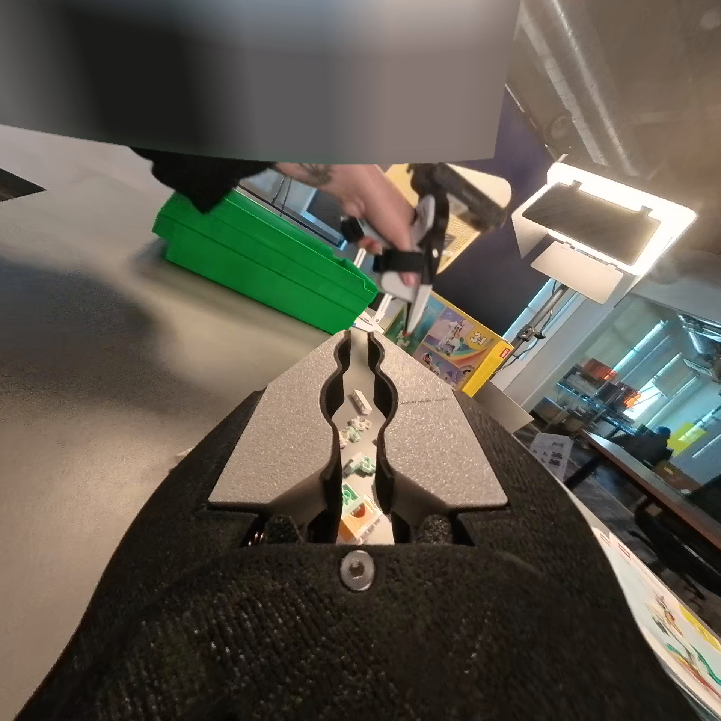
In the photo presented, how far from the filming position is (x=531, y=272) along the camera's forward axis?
2.082 m

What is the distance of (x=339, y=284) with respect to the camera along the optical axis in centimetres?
44.1

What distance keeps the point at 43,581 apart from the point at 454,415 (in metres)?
0.146

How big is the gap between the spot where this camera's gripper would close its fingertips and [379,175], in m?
0.245

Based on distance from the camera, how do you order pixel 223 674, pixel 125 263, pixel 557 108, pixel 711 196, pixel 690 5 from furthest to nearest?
pixel 711 196, pixel 690 5, pixel 557 108, pixel 125 263, pixel 223 674

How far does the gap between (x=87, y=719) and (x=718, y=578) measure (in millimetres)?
3038

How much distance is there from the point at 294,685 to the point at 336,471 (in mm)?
41

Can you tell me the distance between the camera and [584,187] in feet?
1.542

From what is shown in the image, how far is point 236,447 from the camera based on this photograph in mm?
77

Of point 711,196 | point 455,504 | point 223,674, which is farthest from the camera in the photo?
point 711,196

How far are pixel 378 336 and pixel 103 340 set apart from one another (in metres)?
0.200

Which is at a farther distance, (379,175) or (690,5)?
(690,5)

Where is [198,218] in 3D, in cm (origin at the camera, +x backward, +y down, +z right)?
(-35.2, -16.5, -18.8)

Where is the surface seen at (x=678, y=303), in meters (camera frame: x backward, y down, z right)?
(-3.944, -0.742, 4.145)

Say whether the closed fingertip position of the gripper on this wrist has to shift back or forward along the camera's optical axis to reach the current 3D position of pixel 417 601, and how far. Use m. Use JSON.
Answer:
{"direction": "back", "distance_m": 0.107}

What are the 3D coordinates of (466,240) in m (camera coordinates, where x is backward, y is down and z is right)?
(-0.546, -0.217, 0.192)

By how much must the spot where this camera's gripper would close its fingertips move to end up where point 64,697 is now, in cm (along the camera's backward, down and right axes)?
(11.2, 5.9, -4.0)

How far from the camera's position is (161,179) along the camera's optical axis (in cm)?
26.4

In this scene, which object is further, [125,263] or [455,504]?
[125,263]

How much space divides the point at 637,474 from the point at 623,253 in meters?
1.915

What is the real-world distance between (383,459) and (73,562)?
124 mm

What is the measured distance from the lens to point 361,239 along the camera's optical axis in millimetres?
357

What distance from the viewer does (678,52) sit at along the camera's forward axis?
6.945 ft

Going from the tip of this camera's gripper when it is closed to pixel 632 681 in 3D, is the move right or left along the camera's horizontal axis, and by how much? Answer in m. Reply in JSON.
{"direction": "right", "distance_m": 0.038}

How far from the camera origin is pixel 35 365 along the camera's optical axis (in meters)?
0.164

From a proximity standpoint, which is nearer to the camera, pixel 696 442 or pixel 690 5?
pixel 690 5

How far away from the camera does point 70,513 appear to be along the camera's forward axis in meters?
0.120
